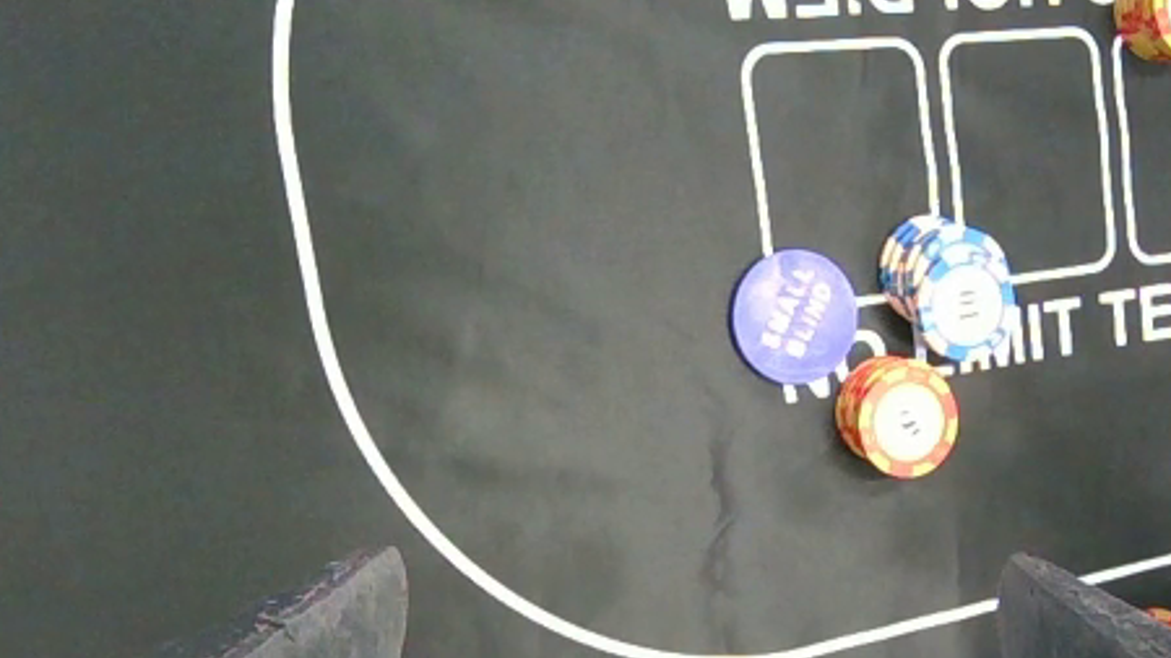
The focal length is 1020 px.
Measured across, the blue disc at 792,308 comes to 5 centimeters.
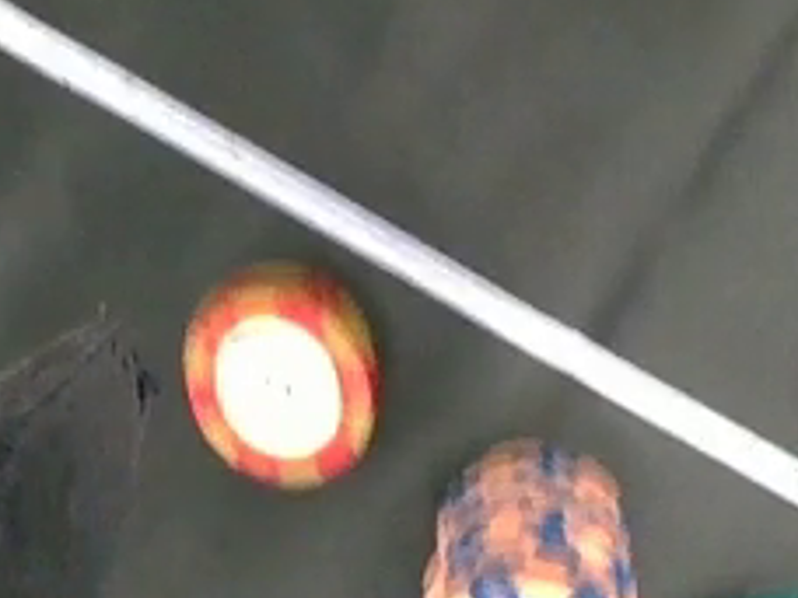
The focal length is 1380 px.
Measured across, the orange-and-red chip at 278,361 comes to 4 centimeters.
